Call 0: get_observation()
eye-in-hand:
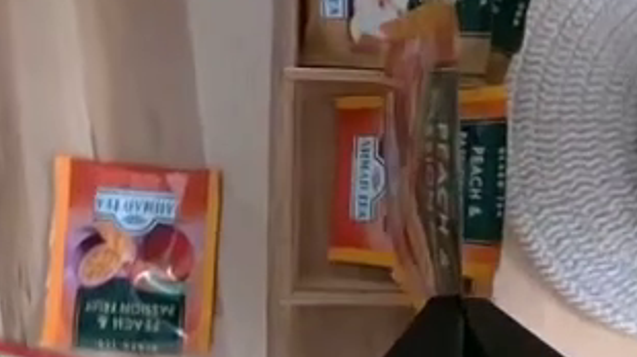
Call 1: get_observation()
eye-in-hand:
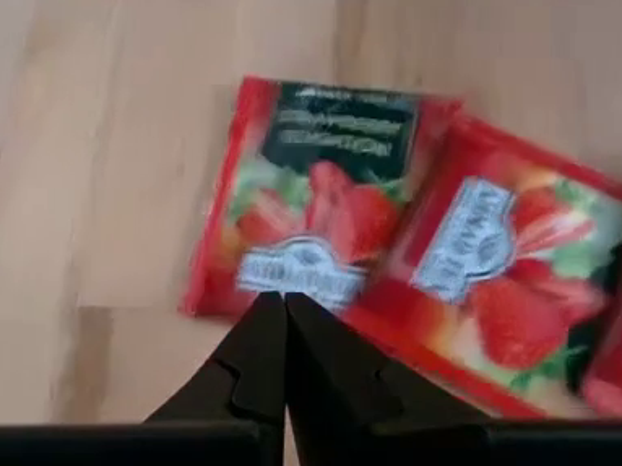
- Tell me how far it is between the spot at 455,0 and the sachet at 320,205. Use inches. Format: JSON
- {"value_in": 3.1}
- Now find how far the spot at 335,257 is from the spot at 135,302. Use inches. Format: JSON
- {"value_in": 2.4}
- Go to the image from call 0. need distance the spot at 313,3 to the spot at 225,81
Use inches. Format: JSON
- {"value_in": 2.4}
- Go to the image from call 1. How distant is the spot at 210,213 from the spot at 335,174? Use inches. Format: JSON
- {"value_in": 1.5}
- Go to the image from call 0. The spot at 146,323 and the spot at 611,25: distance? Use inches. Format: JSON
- {"value_in": 8.9}
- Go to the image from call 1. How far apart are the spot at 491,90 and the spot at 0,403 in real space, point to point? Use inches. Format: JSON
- {"value_in": 6.8}
